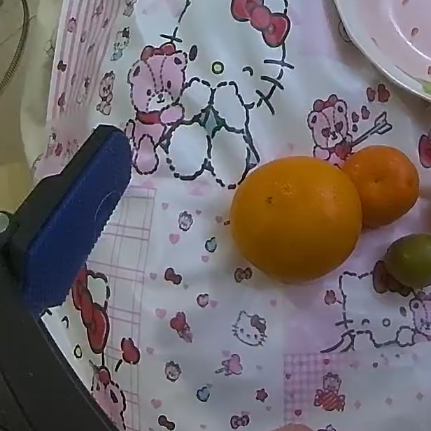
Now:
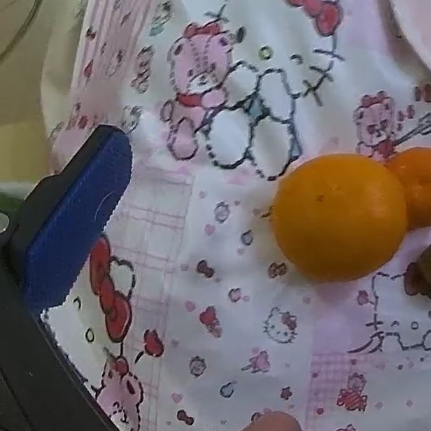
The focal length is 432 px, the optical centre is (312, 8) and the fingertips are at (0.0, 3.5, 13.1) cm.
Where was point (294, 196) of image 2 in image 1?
[247, 201]
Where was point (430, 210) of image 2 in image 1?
[388, 206]
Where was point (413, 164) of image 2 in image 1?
[367, 162]
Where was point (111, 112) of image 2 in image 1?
[81, 136]
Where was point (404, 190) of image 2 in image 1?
[356, 189]
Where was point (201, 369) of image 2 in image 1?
[176, 374]
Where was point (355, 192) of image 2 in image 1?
[303, 193]
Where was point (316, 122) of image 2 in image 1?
[270, 130]
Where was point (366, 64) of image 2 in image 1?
[316, 69]
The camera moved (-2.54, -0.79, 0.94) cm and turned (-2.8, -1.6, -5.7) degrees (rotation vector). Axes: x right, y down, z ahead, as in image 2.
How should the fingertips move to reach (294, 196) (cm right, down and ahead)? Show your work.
Match in image 1: (247, 201)
Lens distortion: too large to triangulate
Estimated depth: about 18.2 cm
Right of the camera: about -0.8 cm
Down from the camera: about 8.5 cm
From the fingertips = (right, down, depth) - fingertips = (-0.8, 8.5, 18.2) - (0.0, 3.5, 13.1) = (-0.8, 5.0, 5.1) cm
Would the fingertips close on that exact spot? no
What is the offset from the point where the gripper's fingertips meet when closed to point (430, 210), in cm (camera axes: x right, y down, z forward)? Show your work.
Match in image 1: (388, 206)
Lens distortion: too large to triangulate
Estimated depth: about 20.1 cm
Right of the camera: about 6.2 cm
Down from the camera: about 10.5 cm
From the fingertips = (right, down, depth) - fingertips = (6.2, 10.5, 20.1) - (0.0, 3.5, 13.1) = (6.2, 7.0, 7.0) cm
Would the fingertips close on that exact spot? no
